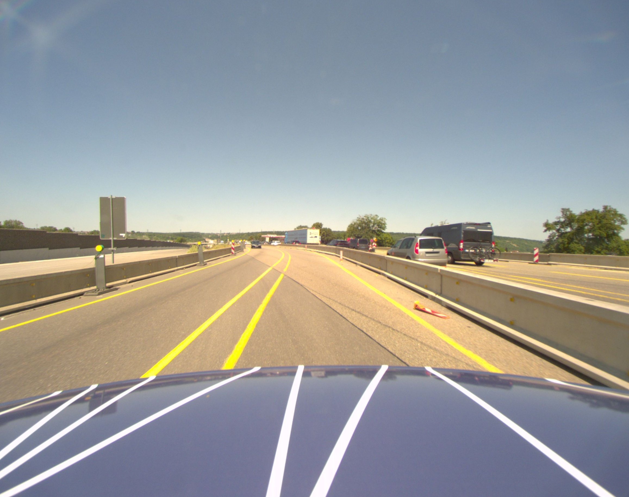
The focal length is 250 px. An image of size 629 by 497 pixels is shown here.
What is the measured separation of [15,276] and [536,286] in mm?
29310

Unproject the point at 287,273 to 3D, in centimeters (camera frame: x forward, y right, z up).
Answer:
(1145, -131, -115)

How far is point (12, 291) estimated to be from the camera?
5303 mm

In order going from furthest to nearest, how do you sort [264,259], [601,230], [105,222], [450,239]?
1. [601,230]
2. [264,259]
3. [450,239]
4. [105,222]

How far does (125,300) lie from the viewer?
6855 millimetres

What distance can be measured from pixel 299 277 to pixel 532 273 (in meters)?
11.6

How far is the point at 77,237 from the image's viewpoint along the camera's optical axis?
48.6m

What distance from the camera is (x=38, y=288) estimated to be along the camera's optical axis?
19.3 ft

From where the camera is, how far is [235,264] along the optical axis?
16.0 meters

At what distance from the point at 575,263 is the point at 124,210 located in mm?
26217

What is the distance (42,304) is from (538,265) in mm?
25986

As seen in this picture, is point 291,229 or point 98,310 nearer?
point 98,310

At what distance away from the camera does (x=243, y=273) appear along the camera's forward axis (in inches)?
467

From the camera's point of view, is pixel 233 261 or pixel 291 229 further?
pixel 291 229

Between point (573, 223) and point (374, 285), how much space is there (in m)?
63.4

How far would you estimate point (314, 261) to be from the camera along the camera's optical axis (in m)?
17.2

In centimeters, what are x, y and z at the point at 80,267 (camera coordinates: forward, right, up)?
(2236, -2239, -180)

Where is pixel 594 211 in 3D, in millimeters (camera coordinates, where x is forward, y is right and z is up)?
(48061, 50865, 6716)

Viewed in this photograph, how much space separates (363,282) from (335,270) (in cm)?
338

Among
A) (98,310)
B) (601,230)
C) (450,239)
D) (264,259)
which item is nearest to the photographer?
(98,310)

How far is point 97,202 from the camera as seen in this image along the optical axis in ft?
35.9

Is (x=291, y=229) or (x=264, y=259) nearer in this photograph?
(x=264, y=259)

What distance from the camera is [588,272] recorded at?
14.7 m
